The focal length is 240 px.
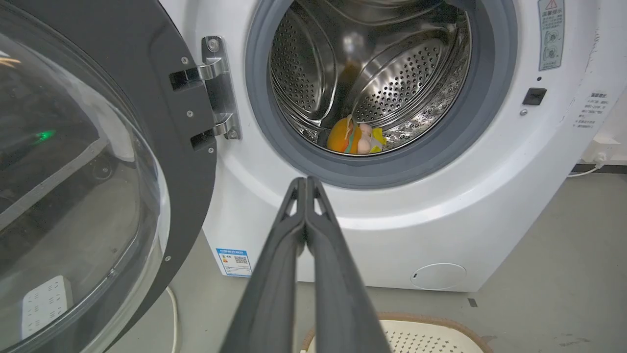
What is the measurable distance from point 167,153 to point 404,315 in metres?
0.433

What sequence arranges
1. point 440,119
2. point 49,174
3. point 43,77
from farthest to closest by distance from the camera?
point 440,119
point 49,174
point 43,77

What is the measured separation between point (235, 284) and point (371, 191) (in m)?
0.435

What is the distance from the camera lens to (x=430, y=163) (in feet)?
1.208

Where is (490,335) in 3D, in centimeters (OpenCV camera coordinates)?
(39.3, 35.7, 49.4)

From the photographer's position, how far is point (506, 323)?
511 millimetres

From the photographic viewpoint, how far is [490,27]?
0.259 meters

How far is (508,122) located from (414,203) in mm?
182

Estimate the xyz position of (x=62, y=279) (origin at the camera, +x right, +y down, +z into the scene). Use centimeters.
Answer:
(-26.9, 11.7, 24.7)

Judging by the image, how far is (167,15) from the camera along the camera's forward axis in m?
0.226

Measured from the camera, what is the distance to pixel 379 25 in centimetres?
59.1

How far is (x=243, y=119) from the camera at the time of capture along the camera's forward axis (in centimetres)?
35.9

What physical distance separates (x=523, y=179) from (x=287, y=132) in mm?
367

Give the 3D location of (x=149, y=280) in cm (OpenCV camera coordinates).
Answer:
(-14.9, 10.1, 21.9)

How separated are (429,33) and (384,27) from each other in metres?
0.114

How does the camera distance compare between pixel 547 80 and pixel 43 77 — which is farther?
pixel 547 80

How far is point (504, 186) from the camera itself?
0.355 metres

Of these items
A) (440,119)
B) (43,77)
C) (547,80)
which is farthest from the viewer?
(440,119)

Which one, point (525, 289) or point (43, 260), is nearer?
point (43, 260)

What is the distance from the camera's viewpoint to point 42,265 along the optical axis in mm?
232

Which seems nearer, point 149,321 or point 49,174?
point 49,174

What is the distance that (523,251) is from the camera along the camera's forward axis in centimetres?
65.3

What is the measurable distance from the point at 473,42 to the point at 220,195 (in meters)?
0.453
